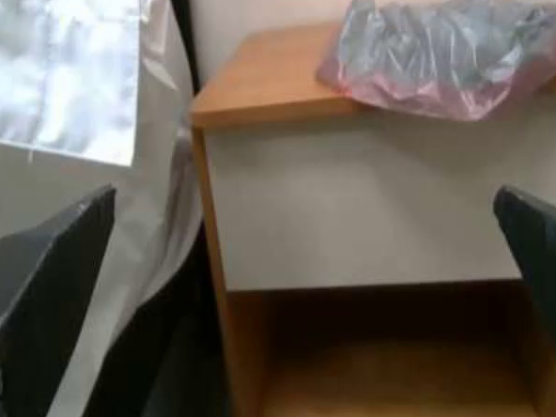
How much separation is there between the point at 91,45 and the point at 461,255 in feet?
1.254

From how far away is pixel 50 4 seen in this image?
0.185 meters

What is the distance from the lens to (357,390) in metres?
0.665

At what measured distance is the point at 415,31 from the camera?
0.387m

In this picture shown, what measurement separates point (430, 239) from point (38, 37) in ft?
1.227

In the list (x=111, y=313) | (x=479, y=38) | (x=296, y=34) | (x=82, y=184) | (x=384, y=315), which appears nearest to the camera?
(x=82, y=184)

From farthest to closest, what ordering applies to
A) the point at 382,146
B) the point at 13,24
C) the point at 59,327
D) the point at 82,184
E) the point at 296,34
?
the point at 296,34
the point at 382,146
the point at 82,184
the point at 13,24
the point at 59,327

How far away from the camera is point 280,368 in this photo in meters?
0.714

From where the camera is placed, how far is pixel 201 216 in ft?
1.910

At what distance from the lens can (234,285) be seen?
1.655ft

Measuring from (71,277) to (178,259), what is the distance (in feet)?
1.409

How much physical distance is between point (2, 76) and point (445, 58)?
311 millimetres

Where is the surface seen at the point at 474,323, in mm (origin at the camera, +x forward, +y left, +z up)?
(726, -306, -134)

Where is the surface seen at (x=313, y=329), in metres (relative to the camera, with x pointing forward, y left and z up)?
(0.767, -0.057, -0.150)

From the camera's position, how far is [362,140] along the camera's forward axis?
427 millimetres

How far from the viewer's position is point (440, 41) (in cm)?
37.0

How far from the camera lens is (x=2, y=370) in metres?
0.074

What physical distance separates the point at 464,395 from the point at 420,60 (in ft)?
1.334

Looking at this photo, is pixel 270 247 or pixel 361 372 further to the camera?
pixel 361 372

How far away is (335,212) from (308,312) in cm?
36.8

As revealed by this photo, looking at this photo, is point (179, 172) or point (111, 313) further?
point (179, 172)

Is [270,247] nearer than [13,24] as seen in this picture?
No

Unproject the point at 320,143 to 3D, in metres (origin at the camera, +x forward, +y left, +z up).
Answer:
(0.433, -0.040, 0.047)
